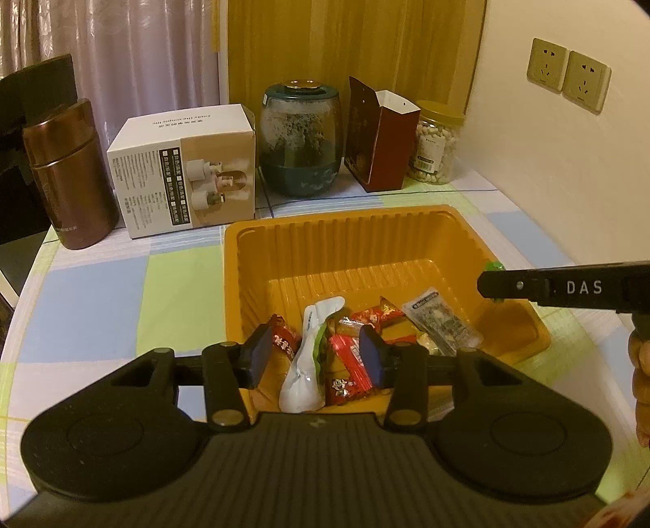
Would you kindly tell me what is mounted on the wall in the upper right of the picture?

It is a pair of electrical wall sockets.

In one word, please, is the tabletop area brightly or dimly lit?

Brightly

The white packet at x=302, y=377 is how far from the camera? Measure in centimetres.

22.3

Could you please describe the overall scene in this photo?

A black gripper reaches over a table with a pastel checked covering, towards an orange-yellow plastic tray holding a few small wrapped packets. Behind the tray are a copper-coloured bottle, a white box, a dark glass jar, an open brown box and a jar with a yellow lid. Wall sockets are on the right, and part of a black arm marked "UMAS" and some fingers show at the right edge.

How long would a straight line from the checked counter at x=101, y=293 to the white packet at x=302, y=377 be? Measure in centimetres.

25.5

